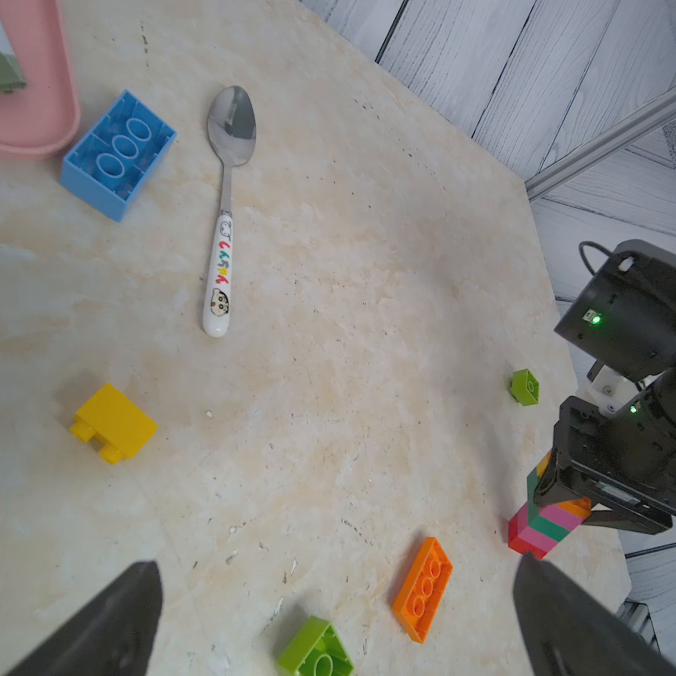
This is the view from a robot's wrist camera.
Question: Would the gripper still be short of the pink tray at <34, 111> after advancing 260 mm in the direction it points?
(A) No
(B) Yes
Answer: (A)

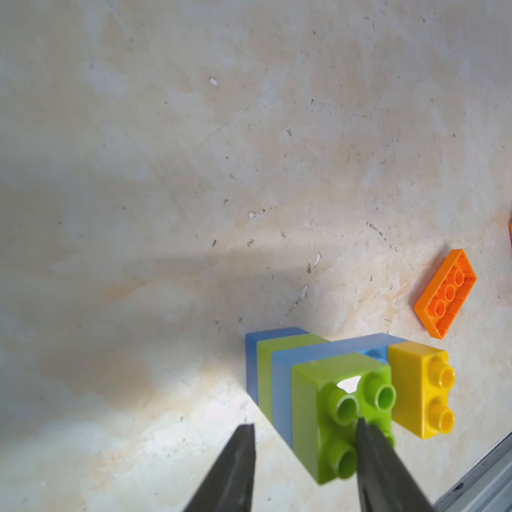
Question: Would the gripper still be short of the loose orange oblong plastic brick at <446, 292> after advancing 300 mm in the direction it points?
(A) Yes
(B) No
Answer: (B)

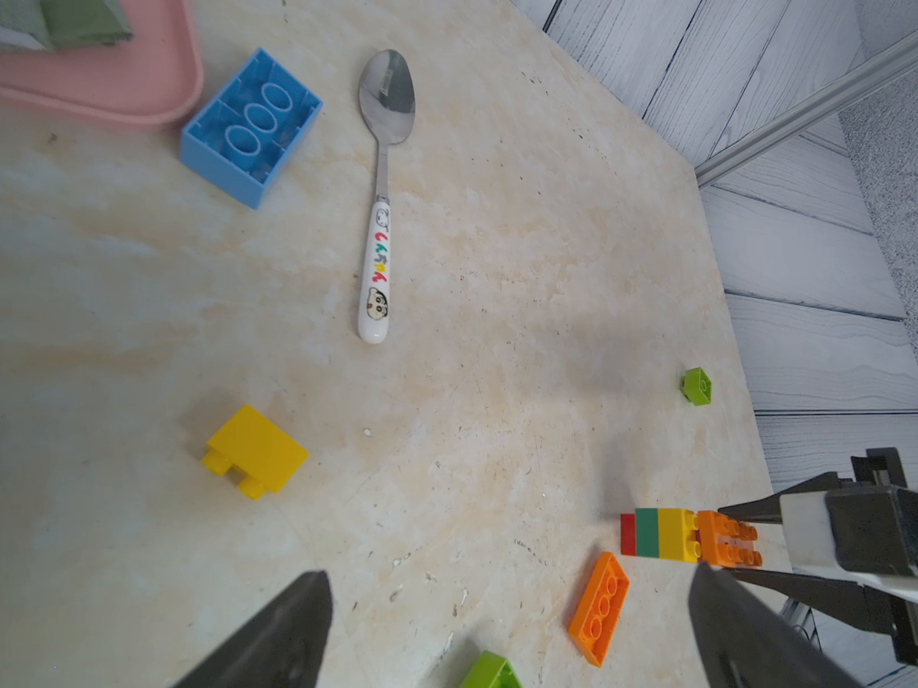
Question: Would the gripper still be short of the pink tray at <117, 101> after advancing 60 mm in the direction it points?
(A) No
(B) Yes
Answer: (B)

